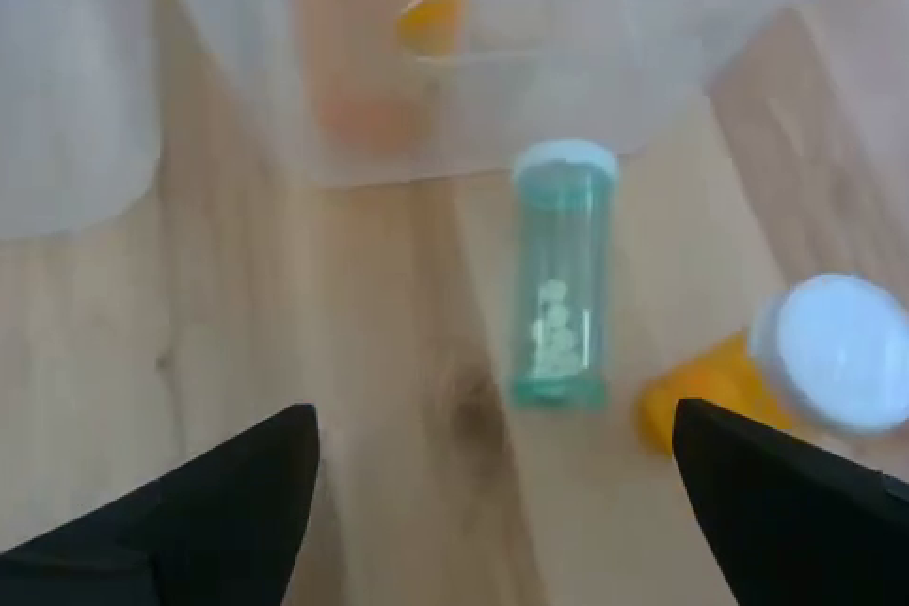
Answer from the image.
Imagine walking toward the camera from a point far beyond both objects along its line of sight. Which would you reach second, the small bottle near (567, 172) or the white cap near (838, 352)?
the white cap
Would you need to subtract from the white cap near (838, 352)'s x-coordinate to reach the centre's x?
yes
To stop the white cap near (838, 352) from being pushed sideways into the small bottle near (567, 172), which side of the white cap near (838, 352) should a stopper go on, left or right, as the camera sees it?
left
